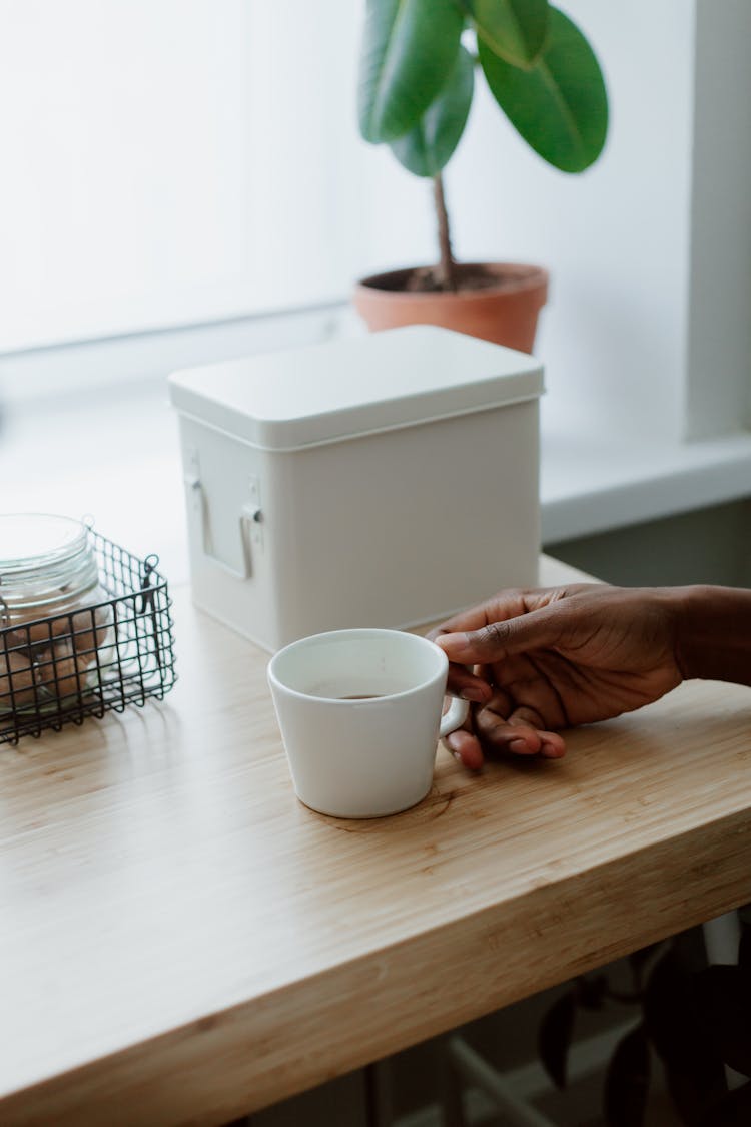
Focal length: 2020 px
Question: Quick check: how far is the metal box lid located at (354, 386) from the box latch located at (243, 521) (cm)?
Answer: 9.9

Question: Determine whether the terracotta pot located at (461, 306) is positioned farther from the camera than the box latch located at (243, 521). Return a boolean.
Answer: true

Question: How far does the white metal box located at (361, 481) sit from the white ceramic cup located at (367, 726) (cm)?
Answer: 19.8

Question: Where along the depth axis is the white metal box located at (361, 481), counting from the camera (cm)?
Answer: 111.0

Question: Which object lies further away from the lens, the metal box lid located at (354, 386) or the white ceramic cup located at (367, 726)?
Answer: metal box lid

Question: Find the real distance, not the image one, between pixel (133, 767) and the terracotta pot located at (461, 306). Give it in cm.
Answer: 51.4

Question: Depth reading at pixel (332, 898) (cm)?
Answer: 92.5

